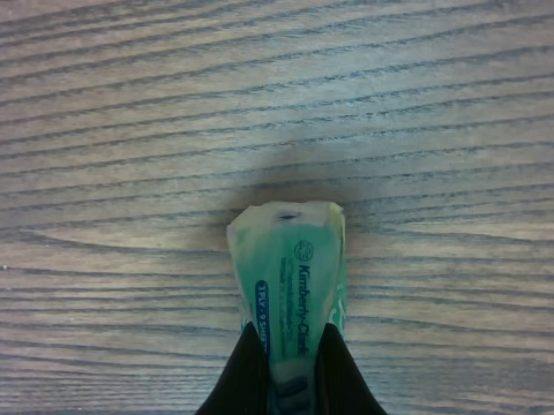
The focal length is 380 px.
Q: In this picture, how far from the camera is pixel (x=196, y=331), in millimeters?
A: about 150 mm
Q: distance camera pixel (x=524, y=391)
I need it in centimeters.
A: about 13.9 cm
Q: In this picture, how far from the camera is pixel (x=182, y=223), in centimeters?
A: about 14.8 cm
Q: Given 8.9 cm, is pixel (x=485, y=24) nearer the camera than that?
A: no
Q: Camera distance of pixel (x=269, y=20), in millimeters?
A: about 143 mm
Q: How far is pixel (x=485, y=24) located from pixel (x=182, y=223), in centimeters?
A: about 13.8 cm
